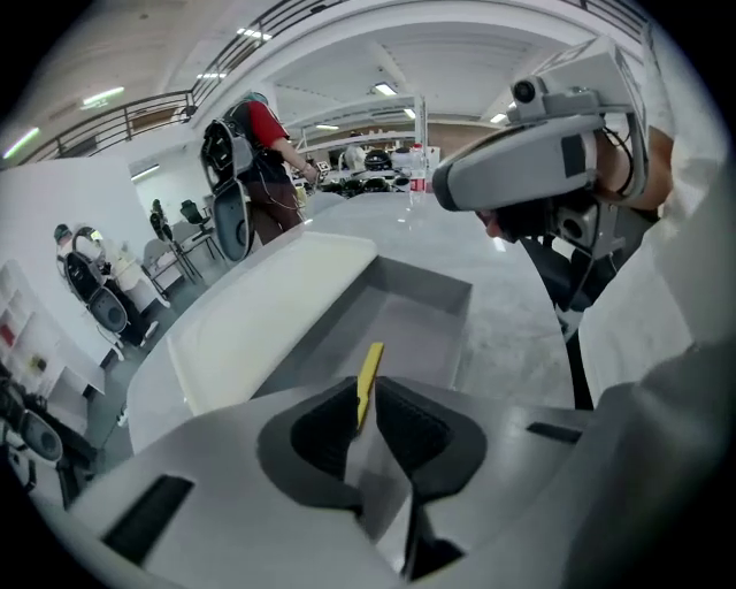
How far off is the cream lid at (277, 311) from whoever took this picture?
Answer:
157 mm
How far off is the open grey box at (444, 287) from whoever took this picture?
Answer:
200 mm
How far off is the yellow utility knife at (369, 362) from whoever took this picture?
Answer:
169 mm
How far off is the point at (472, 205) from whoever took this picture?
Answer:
72 mm
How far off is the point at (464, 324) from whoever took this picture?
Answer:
149 mm
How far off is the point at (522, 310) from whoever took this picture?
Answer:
208 mm
